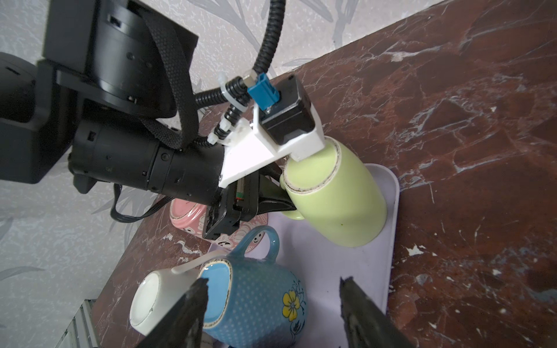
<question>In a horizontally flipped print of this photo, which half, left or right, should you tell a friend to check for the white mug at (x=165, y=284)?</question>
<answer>right</answer>
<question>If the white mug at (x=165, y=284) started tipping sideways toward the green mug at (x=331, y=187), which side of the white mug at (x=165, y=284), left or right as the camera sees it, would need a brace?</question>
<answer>right</answer>
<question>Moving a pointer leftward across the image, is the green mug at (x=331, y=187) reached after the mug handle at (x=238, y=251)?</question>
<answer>no</answer>
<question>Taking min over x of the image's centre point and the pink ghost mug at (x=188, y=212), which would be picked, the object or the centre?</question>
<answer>the object</answer>
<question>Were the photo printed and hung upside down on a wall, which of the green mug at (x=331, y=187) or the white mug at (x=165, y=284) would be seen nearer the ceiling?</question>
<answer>the white mug</answer>
